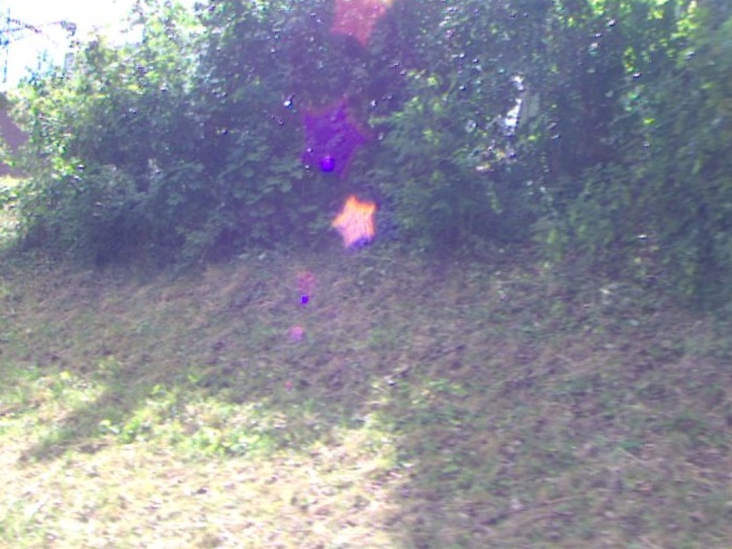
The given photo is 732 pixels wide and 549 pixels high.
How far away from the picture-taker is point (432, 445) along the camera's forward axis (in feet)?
27.7

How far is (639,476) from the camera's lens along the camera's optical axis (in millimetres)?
7580

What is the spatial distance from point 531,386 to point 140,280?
590 cm

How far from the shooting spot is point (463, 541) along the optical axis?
694cm

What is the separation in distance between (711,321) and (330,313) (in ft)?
12.2

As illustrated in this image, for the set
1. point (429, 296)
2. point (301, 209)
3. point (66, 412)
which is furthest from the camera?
point (301, 209)

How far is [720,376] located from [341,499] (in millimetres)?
3173

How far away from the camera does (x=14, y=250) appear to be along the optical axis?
50.2 feet

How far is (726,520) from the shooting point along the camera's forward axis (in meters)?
6.94

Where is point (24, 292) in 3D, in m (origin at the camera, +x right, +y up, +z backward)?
(-4.37, -0.21, -13.96)

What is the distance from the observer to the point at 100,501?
25.5 ft

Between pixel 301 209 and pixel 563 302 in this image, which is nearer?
pixel 563 302

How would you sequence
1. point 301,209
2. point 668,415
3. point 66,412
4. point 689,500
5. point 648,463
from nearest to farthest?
point 689,500
point 648,463
point 668,415
point 66,412
point 301,209

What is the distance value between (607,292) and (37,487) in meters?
5.65

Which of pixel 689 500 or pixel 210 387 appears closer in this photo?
pixel 689 500

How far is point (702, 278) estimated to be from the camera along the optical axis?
9989mm

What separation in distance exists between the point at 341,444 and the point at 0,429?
3.25 m

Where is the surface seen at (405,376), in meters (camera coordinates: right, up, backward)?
(0.34, -0.88, -9.91)

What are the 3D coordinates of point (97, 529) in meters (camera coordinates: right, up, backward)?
(-1.87, -1.69, -7.43)

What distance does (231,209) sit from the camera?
1382cm

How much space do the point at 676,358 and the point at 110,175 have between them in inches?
275

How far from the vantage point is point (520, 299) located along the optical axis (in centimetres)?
1114

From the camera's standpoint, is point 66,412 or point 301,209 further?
point 301,209
